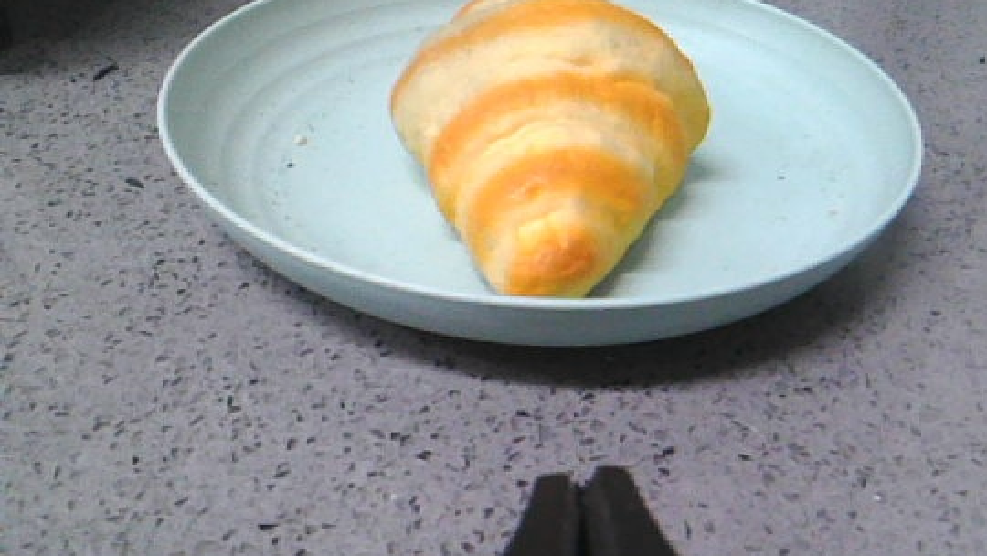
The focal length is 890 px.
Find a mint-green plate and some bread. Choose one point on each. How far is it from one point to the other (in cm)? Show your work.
Mint-green plate: at (805, 187), depth ~ 26.1 cm
Bread: at (549, 123), depth ~ 21.6 cm
Gap in the image plane ~ 7.3 cm
Depth gap = 26.1 - 21.6 = 4.5 cm
Total distance = sqrt(gap in the image plane**2 + depth gap**2) = sqrt(7.3**2 + 4.5**2) = 8.6 cm
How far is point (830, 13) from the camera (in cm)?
38.9
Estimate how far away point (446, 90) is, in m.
0.229
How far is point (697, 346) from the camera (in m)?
0.210
